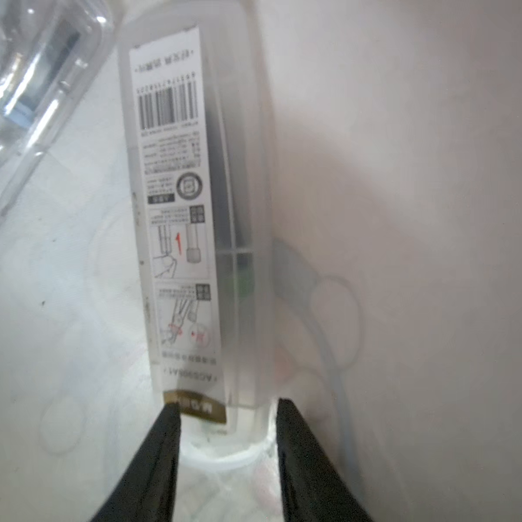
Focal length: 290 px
Operator: Tell me which way, left or right, the TCP should go for the barcode label at (168, 105).
Robot: Left.
Operator: Which direction, up or down in its own view, must the hand go to point right at the barcode label at (168, 105)?
Robot: Up.
